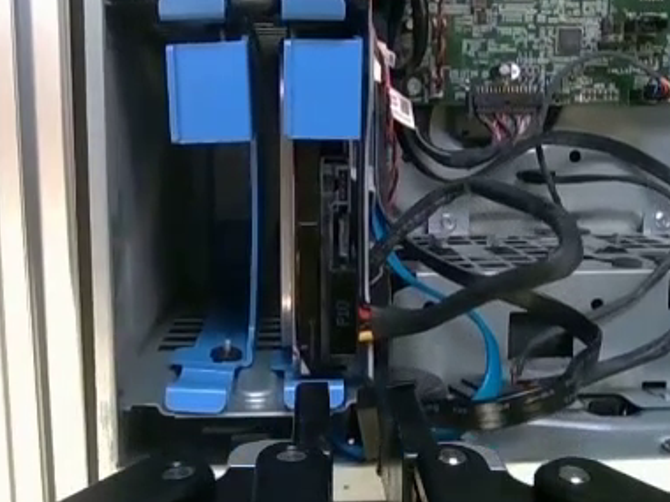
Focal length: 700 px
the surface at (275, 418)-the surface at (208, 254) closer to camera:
the surface at (275, 418)
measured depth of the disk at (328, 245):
0.189 metres
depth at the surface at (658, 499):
0.098 metres
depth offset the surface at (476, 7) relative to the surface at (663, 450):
0.090 metres
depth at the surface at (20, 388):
0.346 metres
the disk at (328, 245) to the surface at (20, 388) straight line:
0.232 metres
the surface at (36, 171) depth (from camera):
0.332 metres
